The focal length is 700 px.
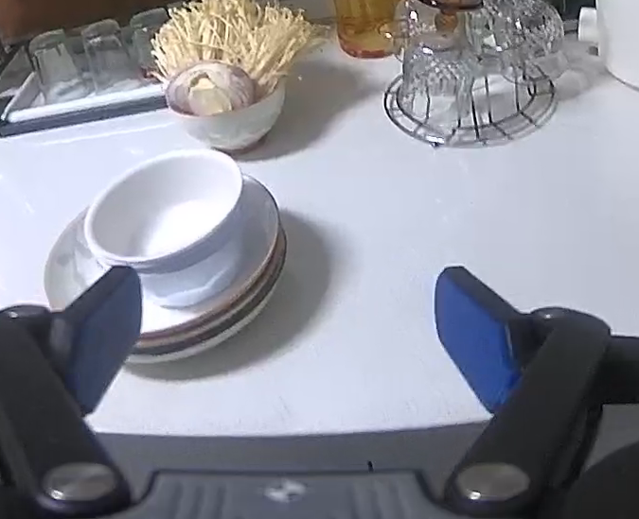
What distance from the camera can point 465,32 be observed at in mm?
574

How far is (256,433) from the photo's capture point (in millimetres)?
440

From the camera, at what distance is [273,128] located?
714 millimetres

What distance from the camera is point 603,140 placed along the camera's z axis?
590mm

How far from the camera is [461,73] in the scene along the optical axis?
586 millimetres

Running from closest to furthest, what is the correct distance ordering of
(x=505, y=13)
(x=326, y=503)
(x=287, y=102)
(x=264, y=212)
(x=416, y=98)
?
(x=326, y=503) → (x=264, y=212) → (x=505, y=13) → (x=416, y=98) → (x=287, y=102)

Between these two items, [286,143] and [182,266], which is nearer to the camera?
[182,266]

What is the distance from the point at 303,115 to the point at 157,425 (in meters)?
0.387

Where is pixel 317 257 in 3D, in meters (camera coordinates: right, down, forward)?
(-0.001, -0.001, 0.555)

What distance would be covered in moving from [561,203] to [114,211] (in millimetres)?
353

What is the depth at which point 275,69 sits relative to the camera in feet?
2.112

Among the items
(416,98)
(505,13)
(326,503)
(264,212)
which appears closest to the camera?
(326,503)

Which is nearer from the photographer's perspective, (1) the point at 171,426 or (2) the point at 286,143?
(1) the point at 171,426

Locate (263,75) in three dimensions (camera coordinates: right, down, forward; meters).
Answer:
(-0.052, -0.173, 0.641)

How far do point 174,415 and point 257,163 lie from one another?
0.964 ft

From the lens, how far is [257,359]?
48.8 cm

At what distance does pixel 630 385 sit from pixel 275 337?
1.388ft

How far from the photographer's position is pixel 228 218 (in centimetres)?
46.0

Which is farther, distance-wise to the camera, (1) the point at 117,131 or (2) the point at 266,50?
(1) the point at 117,131

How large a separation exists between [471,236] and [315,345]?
151 millimetres

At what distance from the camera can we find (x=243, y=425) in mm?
446

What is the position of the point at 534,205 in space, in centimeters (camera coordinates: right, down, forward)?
(17.4, -3.9, 55.1)

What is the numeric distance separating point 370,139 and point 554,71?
21.5cm
